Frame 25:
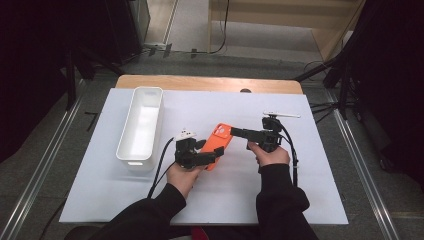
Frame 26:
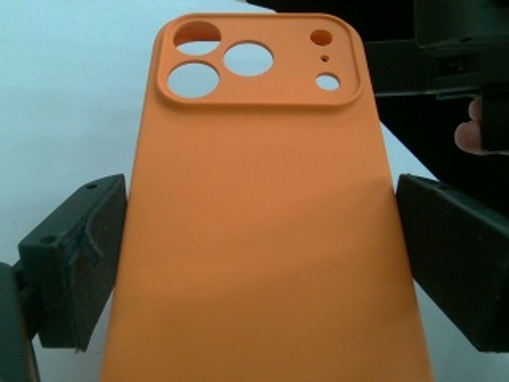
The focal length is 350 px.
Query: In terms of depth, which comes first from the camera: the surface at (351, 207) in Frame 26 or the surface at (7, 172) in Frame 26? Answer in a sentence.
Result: For the surface at (351, 207) in Frame 26 versus the surface at (7, 172) in Frame 26, closer to the camera is the surface at (351, 207) in Frame 26.
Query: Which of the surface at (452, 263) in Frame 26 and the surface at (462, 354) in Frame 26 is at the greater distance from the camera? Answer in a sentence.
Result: Comparing how far the surface at (452, 263) in Frame 26 and the surface at (462, 354) in Frame 26 are from the camera, the farther is the surface at (462, 354) in Frame 26.
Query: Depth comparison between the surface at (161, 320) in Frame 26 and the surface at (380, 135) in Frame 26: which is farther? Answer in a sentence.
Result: Measured from the camera, the farther of the surface at (161, 320) in Frame 26 and the surface at (380, 135) in Frame 26 is the surface at (380, 135) in Frame 26.
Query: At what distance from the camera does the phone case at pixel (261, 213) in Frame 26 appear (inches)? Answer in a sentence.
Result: Relative to the camera, the phone case at pixel (261, 213) in Frame 26 sits at a depth of 3.3 inches.
